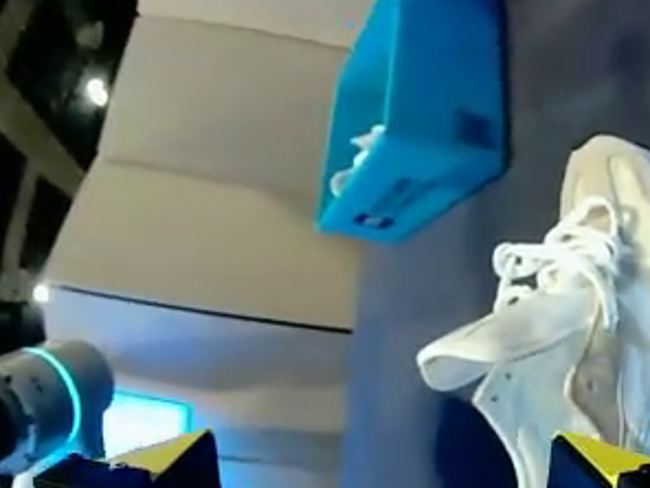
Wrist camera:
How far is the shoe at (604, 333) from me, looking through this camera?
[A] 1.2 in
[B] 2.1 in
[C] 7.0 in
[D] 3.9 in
C
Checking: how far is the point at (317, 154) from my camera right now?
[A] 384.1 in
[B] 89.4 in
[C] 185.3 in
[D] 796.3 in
B
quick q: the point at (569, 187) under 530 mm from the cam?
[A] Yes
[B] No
A
